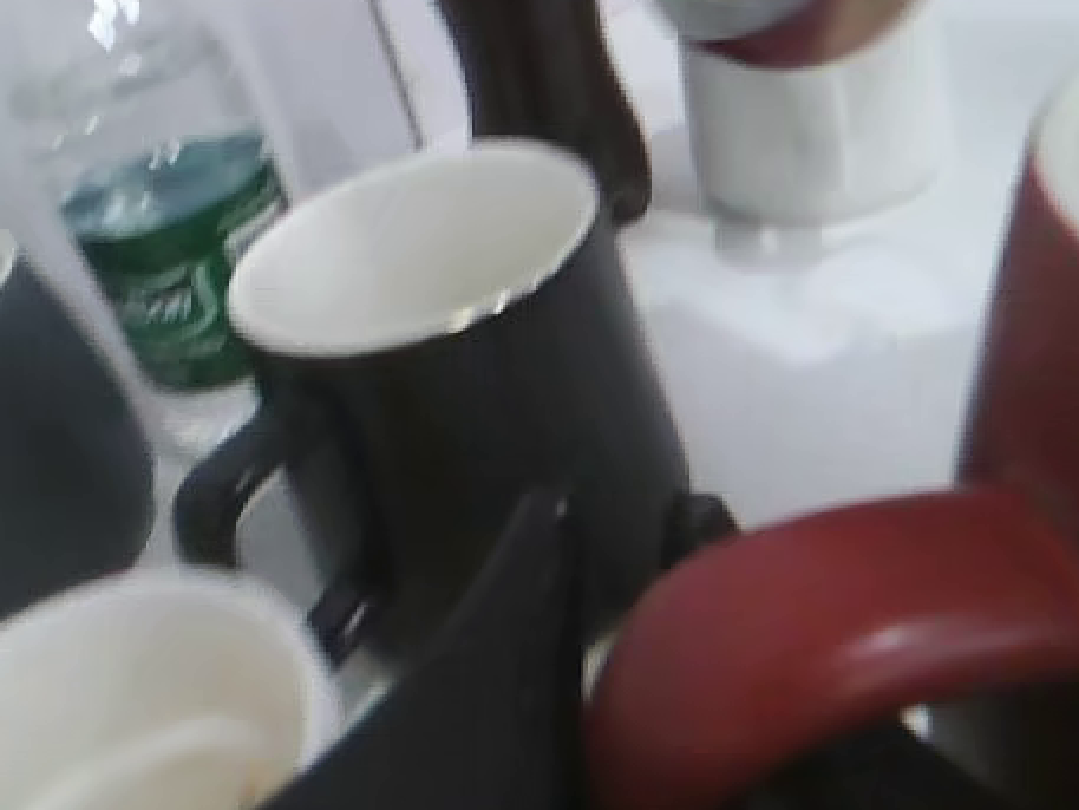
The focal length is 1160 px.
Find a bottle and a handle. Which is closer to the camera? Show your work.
Bottle: pixel (131, 102), depth ≈ 26.3 cm
Handle: pixel (808, 629), depth ≈ 6.6 cm
Depths: 6.6 < 26.3
Answer: handle
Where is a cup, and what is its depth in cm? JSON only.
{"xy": [114, 723], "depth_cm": 16.3}
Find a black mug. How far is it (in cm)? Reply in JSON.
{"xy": [478, 258], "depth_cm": 25.3}
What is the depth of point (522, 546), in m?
0.102
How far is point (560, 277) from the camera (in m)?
0.204
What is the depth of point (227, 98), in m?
0.276
